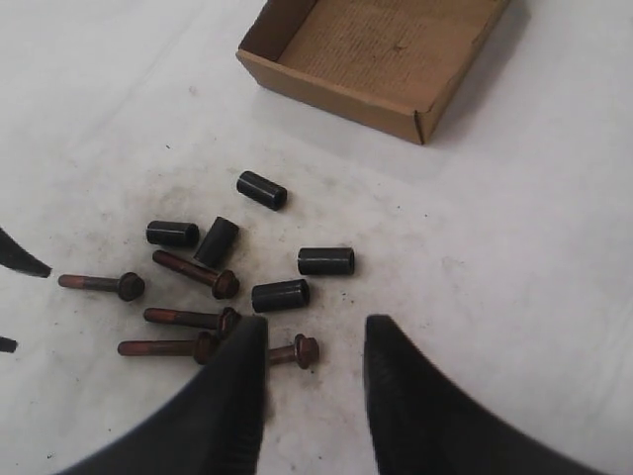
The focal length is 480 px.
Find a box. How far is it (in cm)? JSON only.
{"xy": [381, 63], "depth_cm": 36.2}
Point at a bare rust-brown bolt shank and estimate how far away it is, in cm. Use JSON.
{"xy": [223, 322], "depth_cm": 30.4}
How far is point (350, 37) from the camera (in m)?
0.381
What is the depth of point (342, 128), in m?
0.352
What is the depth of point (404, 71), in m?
0.353
